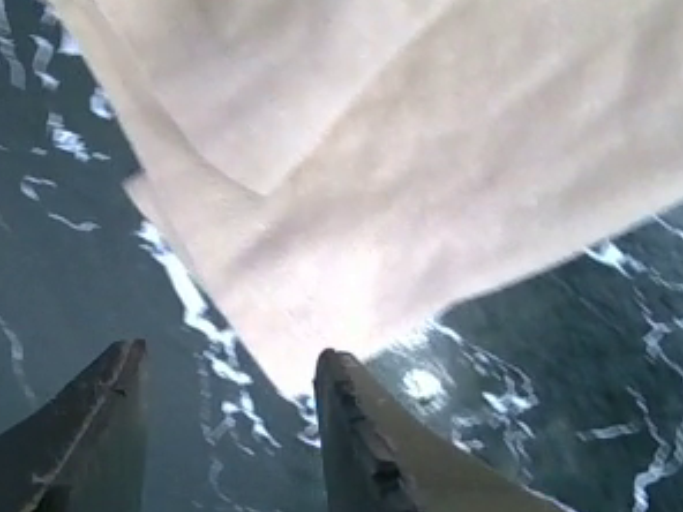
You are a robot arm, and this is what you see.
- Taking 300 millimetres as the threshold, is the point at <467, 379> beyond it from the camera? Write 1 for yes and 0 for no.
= 0
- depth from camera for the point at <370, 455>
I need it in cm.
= 10.4
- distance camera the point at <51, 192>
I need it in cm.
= 24.5
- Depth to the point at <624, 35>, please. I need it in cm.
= 20.8
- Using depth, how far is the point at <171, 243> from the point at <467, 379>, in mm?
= 91
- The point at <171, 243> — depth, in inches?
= 9.4
